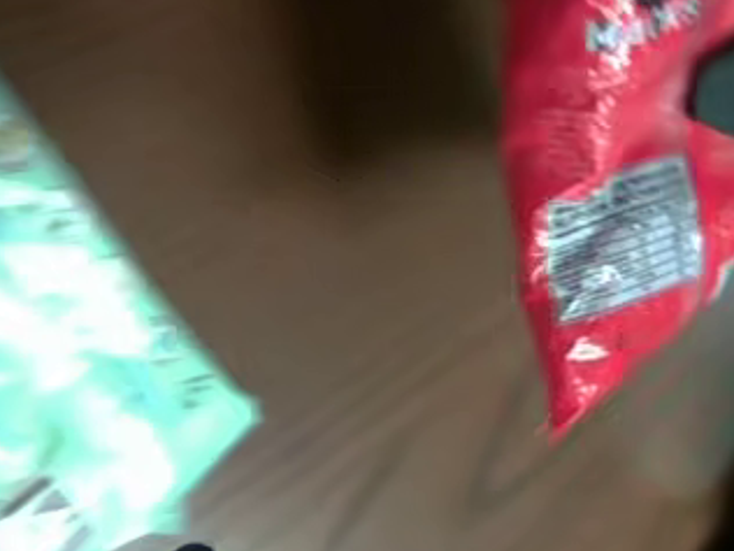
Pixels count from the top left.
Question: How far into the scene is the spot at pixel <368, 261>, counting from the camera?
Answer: 0.263 meters

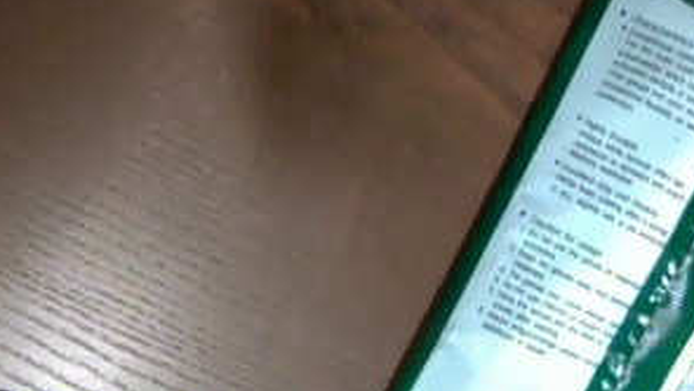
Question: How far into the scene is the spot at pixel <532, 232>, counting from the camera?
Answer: 0.233 meters

